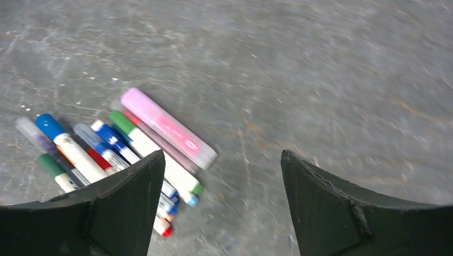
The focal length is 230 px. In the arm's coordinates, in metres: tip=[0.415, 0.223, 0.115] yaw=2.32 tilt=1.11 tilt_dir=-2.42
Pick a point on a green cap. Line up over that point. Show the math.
Green cap: pixel (51, 165)
Spot straight below the gripper: (218, 164)
Error right in the image ≈ -0.174 m
Error up in the image ≈ -0.002 m
Image right, in the arm's axes = (cos(yaw), sin(yaw)) = (cos(2.32), sin(2.32)) = (-0.681, 0.732)
Image up, in the arm's axes = (-sin(yaw), cos(yaw)) = (-0.732, -0.681)
Move = error right · image right + error up · image up = -0.174 · (-0.681, 0.732) + (-0.002) · (-0.732, -0.681) = (0.120, -0.126) m
New position = tip + move = (0.415, 0.223) + (0.120, -0.126) = (0.535, 0.097) m
Distance to move = √(0.120² + (-0.126)²) = 0.174 m
Lined up before the move (within 0.02 m)? 0.174 ≥ 0.02, so no
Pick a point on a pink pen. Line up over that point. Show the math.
Pink pen: pixel (155, 117)
Spot straight below the gripper: (218, 164)
Error right in the image ≈ -0.067 m
Error up in the image ≈ 0.049 m
Image right, in the arm's axes = (cos(yaw), sin(yaw)) = (cos(2.32), sin(2.32)) = (-0.681, 0.732)
Image up, in the arm's axes = (-sin(yaw), cos(yaw)) = (-0.732, -0.681)
Move = error right · image right + error up · image up = -0.067 · (-0.681, 0.732) + 0.049 · (-0.732, -0.681) = (0.010, -0.082) m
New position = tip + move = (0.415, 0.223) + (0.010, -0.082) = (0.425, 0.141) m
Distance to move = √(0.010² + (-0.082)²) = 0.083 m
Lined up before the move (within 0.02 m)? 0.083 ≥ 0.02, so no
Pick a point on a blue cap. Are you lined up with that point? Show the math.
Blue cap: pixel (46, 122)
Spot straight below the gripper: (218, 164)
Error right in the image ≈ -0.177 m
Error up in the image ≈ 0.040 m
Image right, in the arm's axes = (cos(yaw), sin(yaw)) = (cos(2.32), sin(2.32)) = (-0.681, 0.732)
Image up, in the arm's axes = (-sin(yaw), cos(yaw)) = (-0.732, -0.681)
Move = error right · image right + error up · image up = -0.177 · (-0.681, 0.732) + 0.040 · (-0.732, -0.681) = (0.091, -0.157) m
New position = tip + move = (0.415, 0.223) + (0.091, -0.157) = (0.506, 0.066) m
Distance to move = √(0.091² + (-0.157)²) = 0.181 m
Lined up (within 0.02 m)? 0.181 ≥ 0.02, so no
